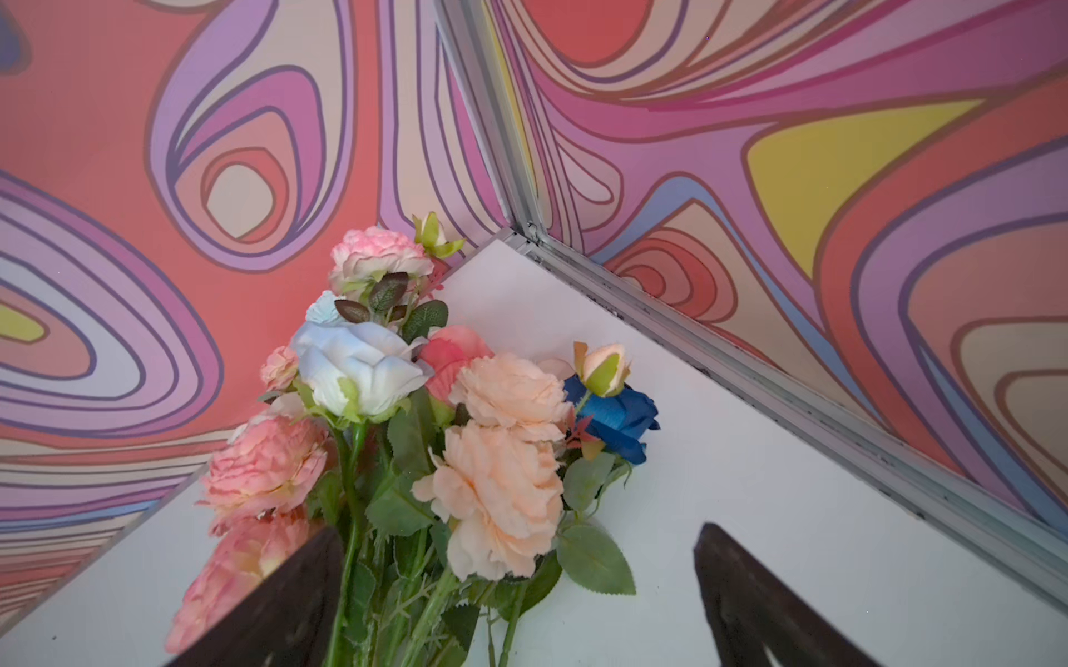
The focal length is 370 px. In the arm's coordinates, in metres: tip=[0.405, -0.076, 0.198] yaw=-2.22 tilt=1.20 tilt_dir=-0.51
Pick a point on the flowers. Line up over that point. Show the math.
Flowers: pixel (497, 462)
Spot straight below the gripper: (606, 620)
Offset right in the picture ≈ -0.026 m
Offset up in the picture ≈ 0.048 m
Picture right, in the arm's axes = (cos(yaw), sin(yaw)) = (cos(-2.22), sin(-2.22)) = (-0.605, -0.797)
Picture up, in the arm's axes = (-sin(yaw), cos(yaw)) = (0.797, -0.605)
Move = offset right × picture right + offset up × picture up = -0.026 × (-0.605, -0.797) + 0.048 × (0.797, -0.605) = (0.054, -0.008) m
New position = tip + move = (0.405, -0.076) + (0.054, -0.008) = (0.459, -0.084) m
Distance to move = √(0.054² + (-0.008)²) = 0.055 m
Already lined up (within 0.02 m)? 0.055 ≥ 0.02, so no
